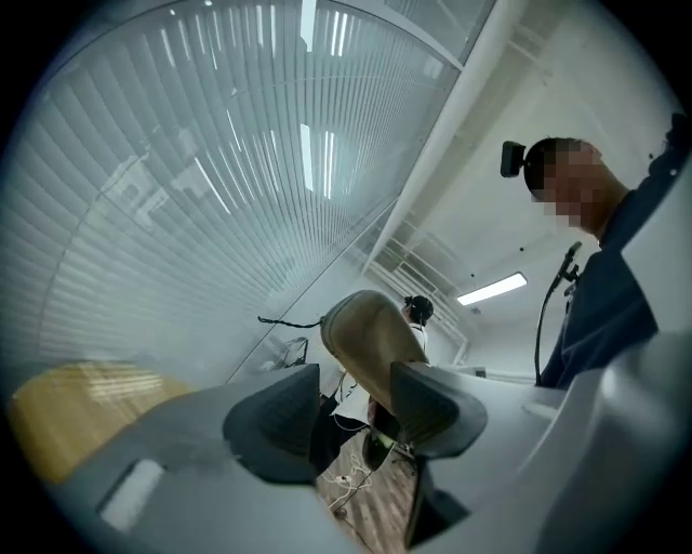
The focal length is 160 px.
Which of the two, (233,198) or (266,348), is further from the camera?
(266,348)

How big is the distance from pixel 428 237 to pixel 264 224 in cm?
286.1

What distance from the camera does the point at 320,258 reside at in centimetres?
88.4

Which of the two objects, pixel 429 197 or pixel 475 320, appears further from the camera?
pixel 475 320

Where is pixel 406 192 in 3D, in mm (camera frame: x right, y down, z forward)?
(547, -876, 1457)

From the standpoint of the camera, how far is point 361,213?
944 millimetres

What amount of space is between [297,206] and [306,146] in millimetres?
170

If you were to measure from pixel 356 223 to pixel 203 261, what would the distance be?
0.85 meters

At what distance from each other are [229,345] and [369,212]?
43.17 inches

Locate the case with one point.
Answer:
[368, 331]

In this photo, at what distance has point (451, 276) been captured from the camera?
2.86 meters

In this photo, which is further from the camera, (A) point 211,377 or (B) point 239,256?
(A) point 211,377

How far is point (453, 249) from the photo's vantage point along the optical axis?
247.7cm

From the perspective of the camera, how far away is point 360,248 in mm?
1566

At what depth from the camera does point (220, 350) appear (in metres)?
0.54

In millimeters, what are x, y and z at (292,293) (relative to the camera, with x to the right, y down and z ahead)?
(-320, 74, 867)

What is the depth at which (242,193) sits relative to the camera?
0.871 feet

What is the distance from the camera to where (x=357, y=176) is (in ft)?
1.95
